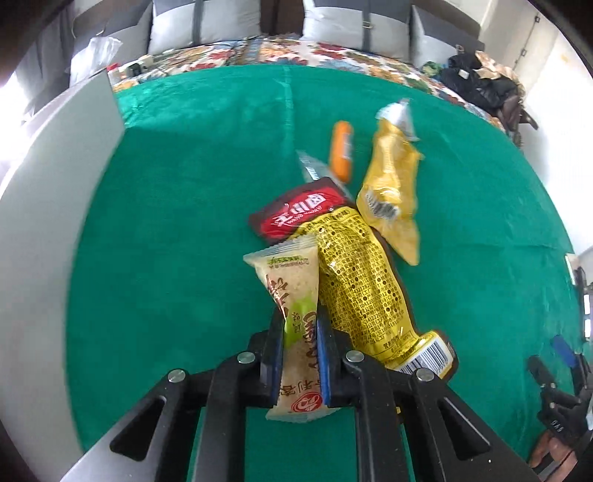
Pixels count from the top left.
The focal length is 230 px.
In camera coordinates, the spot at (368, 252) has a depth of 11.7cm.
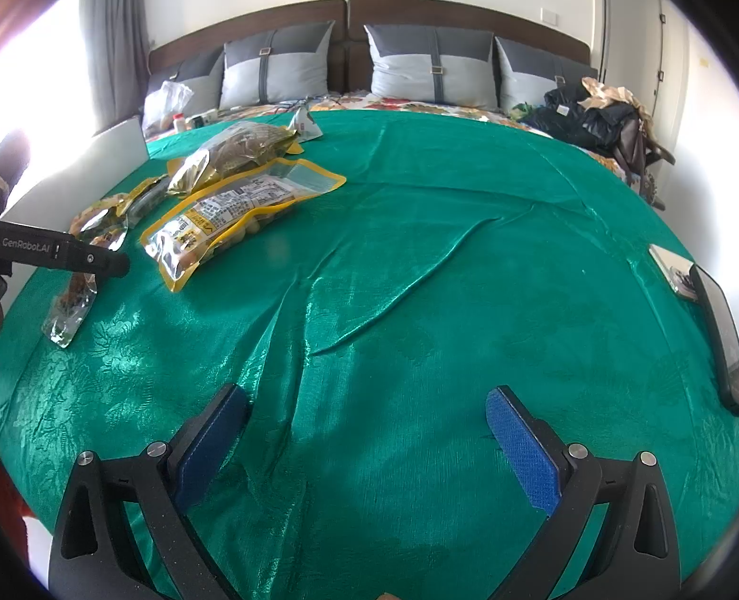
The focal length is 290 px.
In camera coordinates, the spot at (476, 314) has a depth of 14.2cm.
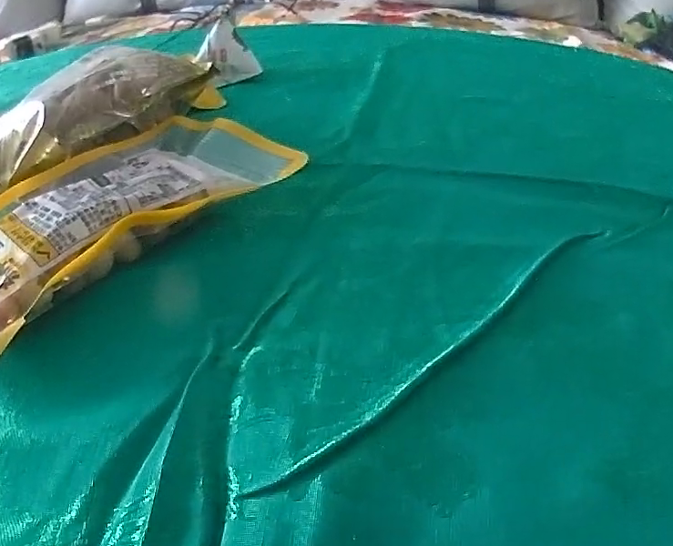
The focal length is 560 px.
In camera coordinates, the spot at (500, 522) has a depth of 11.1cm.
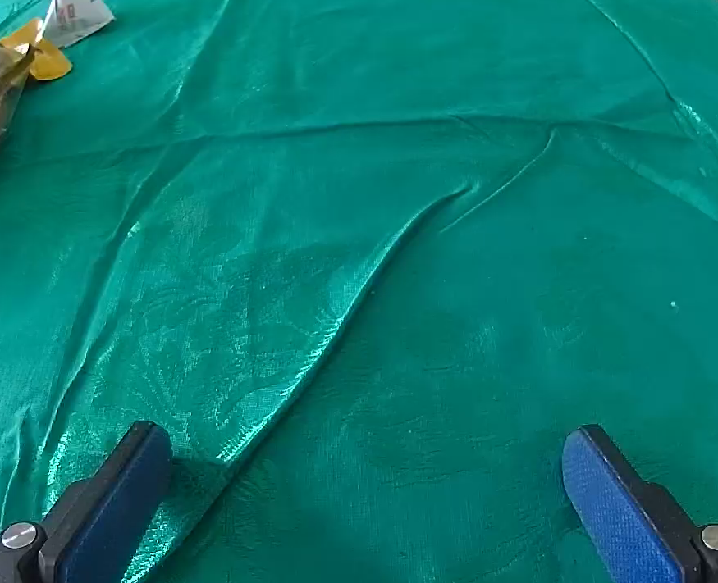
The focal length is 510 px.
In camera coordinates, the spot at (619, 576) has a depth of 7.3cm.
